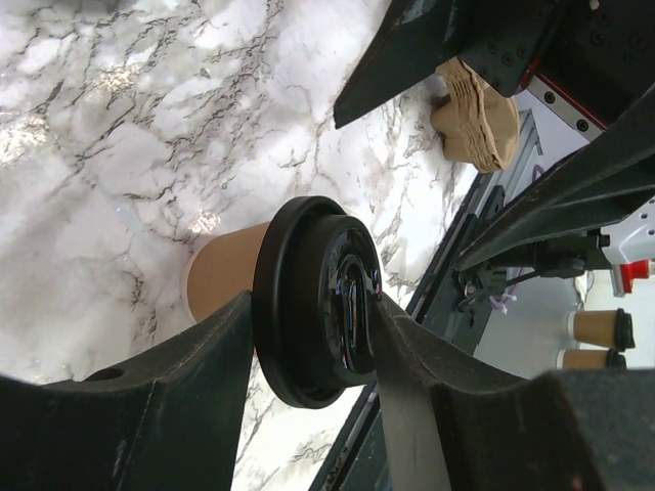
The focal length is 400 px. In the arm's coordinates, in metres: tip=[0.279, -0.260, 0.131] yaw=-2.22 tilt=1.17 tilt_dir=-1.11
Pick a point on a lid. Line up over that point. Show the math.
Lid: pixel (307, 266)
Spot straight below the gripper: (313, 300)
Offset right in the picture ≈ -0.007 m
Offset up in the picture ≈ 0.012 m
Picture right, in the arm's axes = (cos(yaw), sin(yaw)) = (cos(-2.22), sin(-2.22)) = (-0.605, -0.797)
Picture up, in the arm's axes = (-sin(yaw), cos(yaw)) = (0.797, -0.605)
Move = offset right × picture right + offset up × picture up = -0.007 × (-0.605, -0.797) + 0.012 × (0.797, -0.605) = (0.014, -0.002) m
New position = tip + move = (0.279, -0.260) + (0.014, -0.002) = (0.293, -0.262) m
Length of the move = √(0.014² + (-0.002)²) = 0.014 m
Lined up before moving (within 0.02 m)? 0.014 < 0.02, so yes
